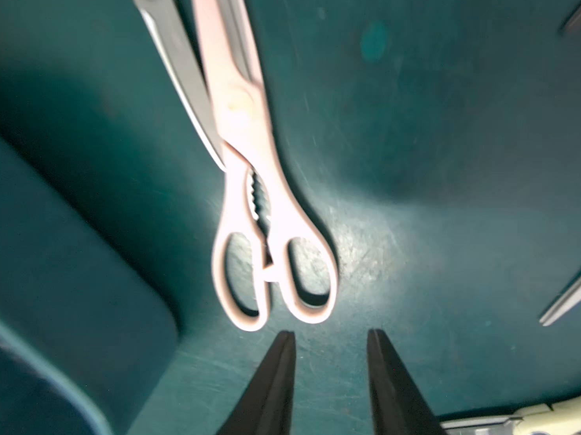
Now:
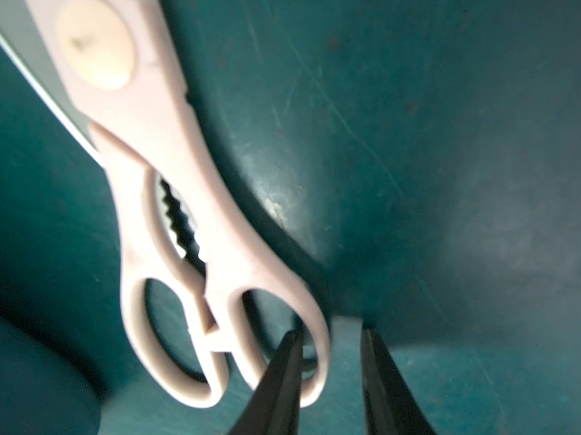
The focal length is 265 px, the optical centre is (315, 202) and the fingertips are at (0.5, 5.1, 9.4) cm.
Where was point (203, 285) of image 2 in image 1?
[265, 237]
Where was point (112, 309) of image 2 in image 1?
[201, 258]
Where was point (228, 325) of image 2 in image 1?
[281, 261]
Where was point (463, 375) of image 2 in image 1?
[423, 306]
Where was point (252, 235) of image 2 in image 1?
[299, 206]
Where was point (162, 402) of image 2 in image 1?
[218, 336]
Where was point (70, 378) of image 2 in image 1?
[163, 312]
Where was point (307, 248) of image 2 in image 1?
[327, 216]
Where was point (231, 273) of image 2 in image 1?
[286, 227]
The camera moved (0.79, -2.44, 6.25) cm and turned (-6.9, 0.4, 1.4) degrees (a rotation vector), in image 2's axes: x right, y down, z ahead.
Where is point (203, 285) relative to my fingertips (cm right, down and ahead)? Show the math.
In image 1: (265, 237)
Lens distortion: small
Corrected for the turn = (265, 237) rotated by (6.9, -0.4, -1.4) degrees = (264, 206)
Parallax in y = 206 - 285 = -79 px
Pixels from centre = 206 - 202 = 4 px
Depth = (focal length · move down - pixels from centre · move ahead) / parallax = (265 · (-2.44) - 4 · 6.25) / (-79) = (-646.6 - 25) / (-79) = -671.6 / (-79) = 8.5 cm
Right of the camera ≈ -3.6 cm
Down from the camera ≈ 2.5 cm
From the fingertips = (right, down, depth) - fingertips = (-3.6, 2.5, 8.5) - (0.5, 5.1, 9.4) = (-4.1, -2.6, -0.9) cm
Is that point where the fingertips would close? no
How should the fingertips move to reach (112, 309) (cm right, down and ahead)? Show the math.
In image 1: (201, 258)
Lens distortion: small
Corrected for the turn = (201, 258) rotated by (6.9, -0.4, -1.4) degrees = (202, 228)
Parallax in x = 202 - 112 = 90 px
Pixels from centre = 202 - 315 = -113 px
Depth = (focal length · move right - pixels from centre · move ahead) / parallax = (265 · 0.79 - (-113) · 6.25) / 90 = (209.35 - (-706.25)) / 90 = 915.6 / 90 = 10.2 cm
Right of the camera ≈ -7.9 cm
Down from the camera ≈ 3.9 cm
From the fingertips = (right, down, depth) - fingertips = (-7.9, 3.9, 10.2) - (0.5, 5.1, 9.4) = (-8.4, -1.2, 0.8) cm
Is that point where the fingertips would close? no
